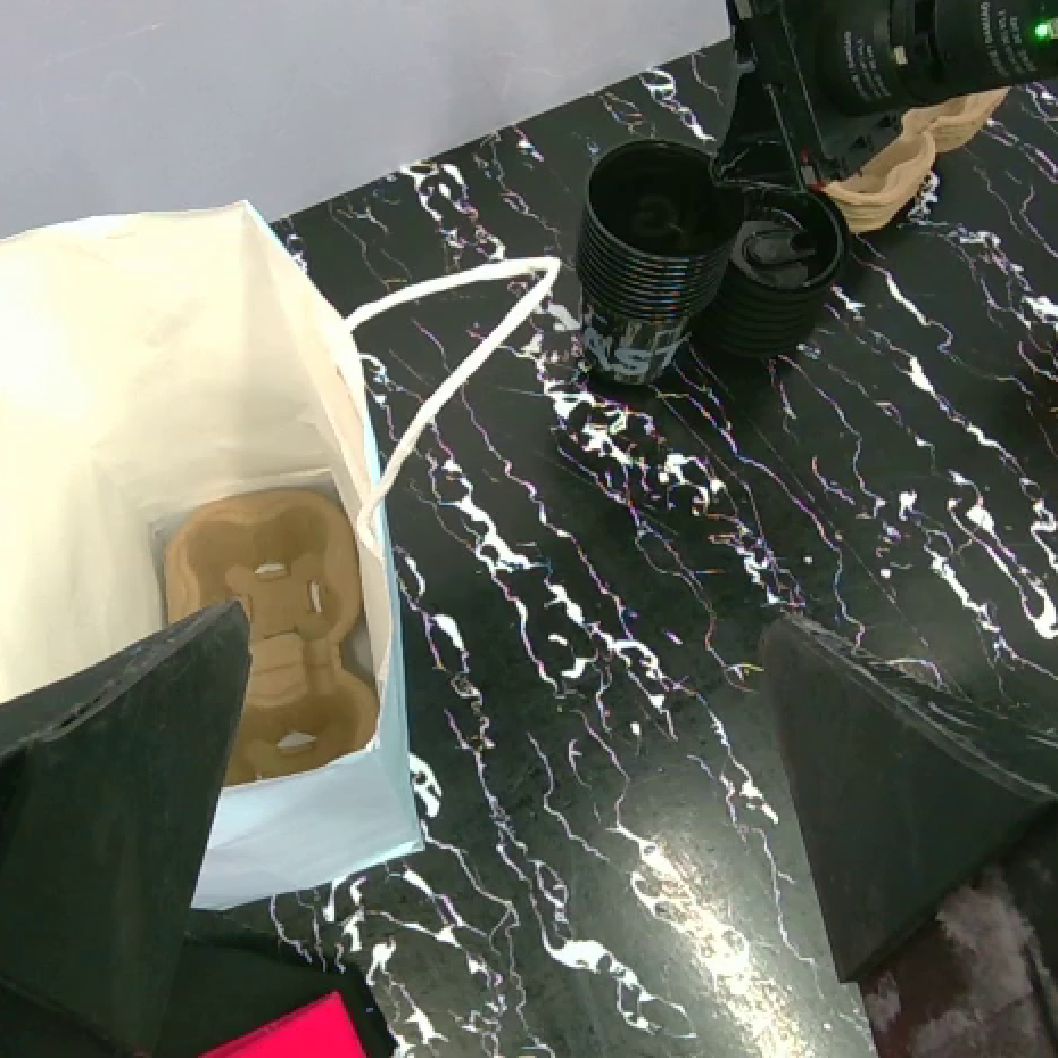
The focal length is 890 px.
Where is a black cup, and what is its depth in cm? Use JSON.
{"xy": [631, 296], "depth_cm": 50.6}
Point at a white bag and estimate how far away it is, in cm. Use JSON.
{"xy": [119, 374], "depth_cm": 38.0}
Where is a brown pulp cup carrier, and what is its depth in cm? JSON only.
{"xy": [271, 551], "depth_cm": 52.8}
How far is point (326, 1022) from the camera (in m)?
0.40
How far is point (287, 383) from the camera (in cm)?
42.4
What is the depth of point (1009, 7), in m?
0.31
